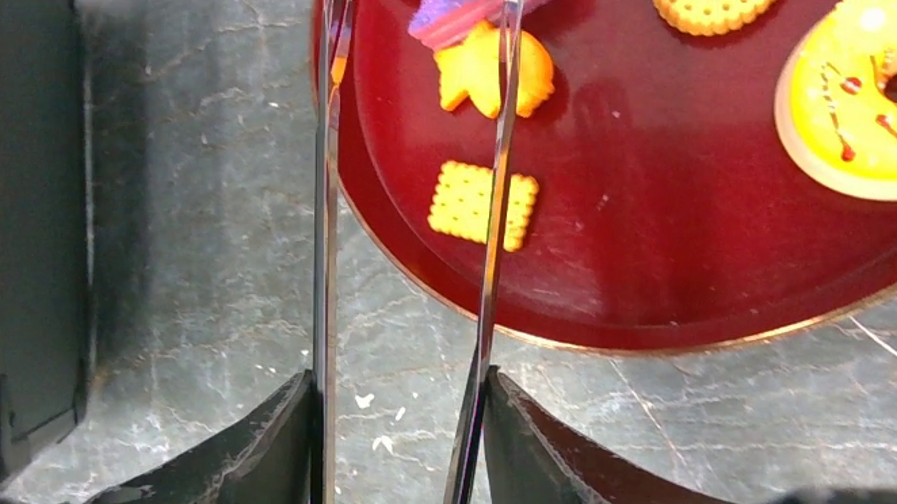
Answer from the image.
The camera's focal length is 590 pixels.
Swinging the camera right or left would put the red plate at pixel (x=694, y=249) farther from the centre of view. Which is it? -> left
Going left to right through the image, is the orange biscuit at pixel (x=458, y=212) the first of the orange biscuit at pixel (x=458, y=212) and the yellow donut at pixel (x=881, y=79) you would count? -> yes
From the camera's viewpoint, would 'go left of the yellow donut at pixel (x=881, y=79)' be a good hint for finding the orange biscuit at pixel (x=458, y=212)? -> yes
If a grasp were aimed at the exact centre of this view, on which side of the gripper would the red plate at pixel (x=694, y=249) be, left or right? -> right
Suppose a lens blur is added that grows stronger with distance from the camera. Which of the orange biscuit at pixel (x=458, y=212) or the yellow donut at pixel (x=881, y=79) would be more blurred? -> the orange biscuit
